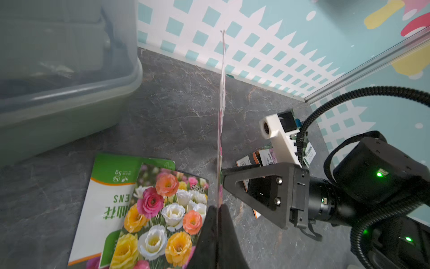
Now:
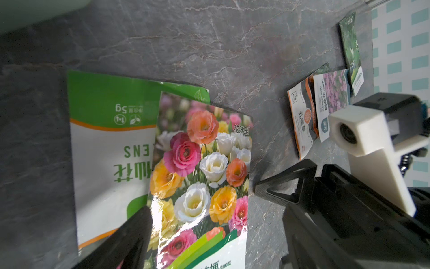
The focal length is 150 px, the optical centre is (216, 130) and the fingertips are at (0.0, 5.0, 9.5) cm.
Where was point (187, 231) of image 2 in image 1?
[144, 264]
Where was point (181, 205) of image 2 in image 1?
[143, 241]
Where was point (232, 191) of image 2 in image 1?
[188, 238]
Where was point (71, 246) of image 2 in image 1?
[63, 263]
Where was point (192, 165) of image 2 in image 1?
[156, 211]
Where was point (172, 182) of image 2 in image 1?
[140, 221]
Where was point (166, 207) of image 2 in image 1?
[132, 240]
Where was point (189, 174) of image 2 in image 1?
[153, 217]
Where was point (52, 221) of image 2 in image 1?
[59, 241]
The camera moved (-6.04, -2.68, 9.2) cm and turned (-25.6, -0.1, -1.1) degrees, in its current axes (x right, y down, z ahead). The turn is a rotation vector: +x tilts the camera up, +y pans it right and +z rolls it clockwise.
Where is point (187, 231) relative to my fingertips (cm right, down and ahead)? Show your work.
In image 1: (144, 264)
Lens distortion: small
Corrected for the turn = (144, 264) rotated by (25.6, 0.1, 1.1) degrees = (159, 172)
Shift in y = 172 - 231 = -59 px
Pixels from centre = 172 - 130 = 42 px
Depth = (focal length * move down - pixels from centre * move ahead) / shift = (150 * (-2.68) - 42 * 9.2) / (-59) = (-402 - 386.4) / (-59) = -788.4 / (-59) = 13.4 cm
Right of the camera ~ -2.6 cm
Down from the camera ~ 8.5 cm
Offset = (right, down, depth) - fingertips = (-2.6, 8.5, 13.4) - (0.0, 5.0, 9.5) = (-2.6, 3.5, 3.9) cm
Between the fingers? no
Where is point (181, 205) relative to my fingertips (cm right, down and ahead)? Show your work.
In image 1: (143, 241)
Lens distortion: small
Corrected for the turn = (143, 241) rotated by (25.6, 0.1, 1.1) degrees = (155, 158)
Shift in y = 158 - 205 = -47 px
Pixels from centre = 158 - 130 = 28 px
Depth = (focal length * move down - pixels from centre * move ahead) / shift = (150 * (-2.68) - 28 * 9.2) / (-47) = (-402 - 257.6) / (-47) = -659.6 / (-47) = 14.0 cm
Right of the camera ~ -3.3 cm
Down from the camera ~ 6.6 cm
Offset = (right, down, depth) - fingertips = (-3.3, 6.6, 14.0) - (0.0, 5.0, 9.5) = (-3.3, 1.6, 4.5) cm
Between the fingers? no
